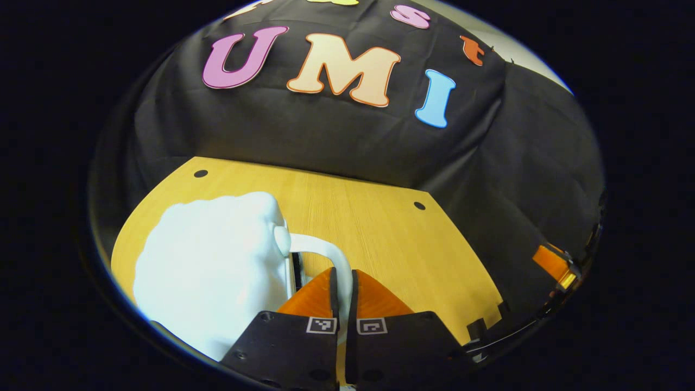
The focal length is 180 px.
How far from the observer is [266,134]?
52.2 cm

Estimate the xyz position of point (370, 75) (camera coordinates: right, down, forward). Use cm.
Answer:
(7.6, -45.7, 42.5)

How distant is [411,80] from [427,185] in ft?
1.777

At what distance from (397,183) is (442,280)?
505 millimetres

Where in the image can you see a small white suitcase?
[212, 266]

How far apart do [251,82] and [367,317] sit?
0.659 m

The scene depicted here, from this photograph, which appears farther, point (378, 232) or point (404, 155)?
point (404, 155)

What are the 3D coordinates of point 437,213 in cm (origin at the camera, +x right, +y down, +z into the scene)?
(37.2, 6.2, 63.9)

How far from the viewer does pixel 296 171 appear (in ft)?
2.055

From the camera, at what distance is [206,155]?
0.534 meters

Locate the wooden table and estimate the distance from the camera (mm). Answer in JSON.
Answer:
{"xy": [380, 227], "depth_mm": 476}

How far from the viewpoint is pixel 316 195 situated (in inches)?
20.99

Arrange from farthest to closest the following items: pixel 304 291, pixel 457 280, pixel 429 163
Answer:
pixel 429 163, pixel 457 280, pixel 304 291

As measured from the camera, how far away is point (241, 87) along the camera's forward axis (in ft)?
1.227

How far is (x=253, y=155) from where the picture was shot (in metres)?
0.573

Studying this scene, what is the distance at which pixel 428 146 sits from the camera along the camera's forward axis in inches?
24.52

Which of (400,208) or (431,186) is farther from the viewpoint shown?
(431,186)

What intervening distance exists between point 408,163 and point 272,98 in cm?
58.4

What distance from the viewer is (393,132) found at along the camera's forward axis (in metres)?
0.576
